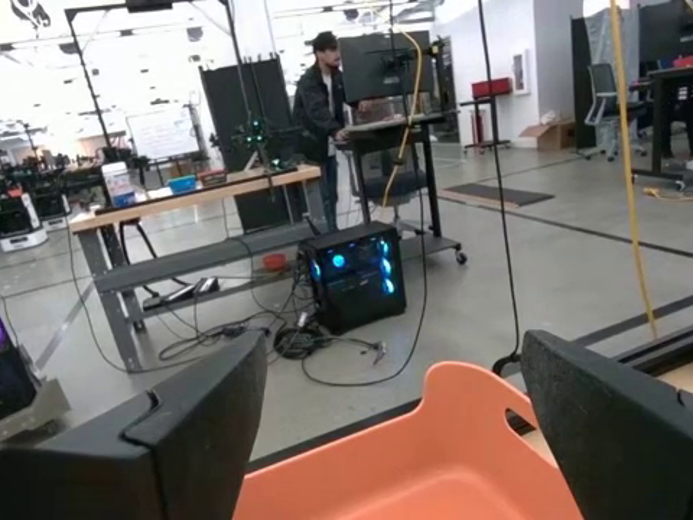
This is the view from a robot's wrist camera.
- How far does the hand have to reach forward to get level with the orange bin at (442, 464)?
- approx. 15.9 centimetres
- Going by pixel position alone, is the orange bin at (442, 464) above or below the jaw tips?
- below
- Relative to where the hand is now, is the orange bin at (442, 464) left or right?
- right
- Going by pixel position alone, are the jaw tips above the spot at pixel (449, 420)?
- yes
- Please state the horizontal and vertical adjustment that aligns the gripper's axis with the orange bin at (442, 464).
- right 5.4 centimetres, down 18.3 centimetres
